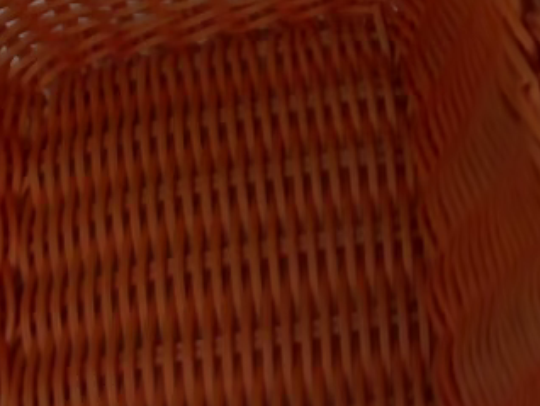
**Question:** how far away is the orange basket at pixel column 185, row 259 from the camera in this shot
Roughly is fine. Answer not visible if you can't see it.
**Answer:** It's about 33 centimetres away.

